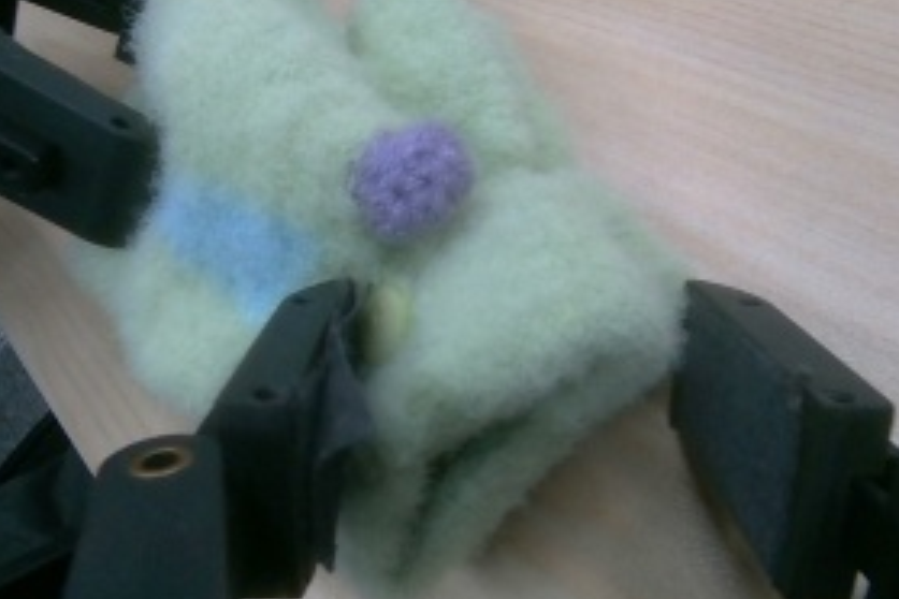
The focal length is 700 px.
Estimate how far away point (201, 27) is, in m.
0.111
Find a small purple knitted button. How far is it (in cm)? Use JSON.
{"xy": [414, 169], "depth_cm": 8.7}
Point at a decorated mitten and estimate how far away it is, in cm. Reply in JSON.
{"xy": [365, 162], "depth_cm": 9.1}
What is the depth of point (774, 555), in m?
0.069
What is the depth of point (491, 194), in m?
0.094
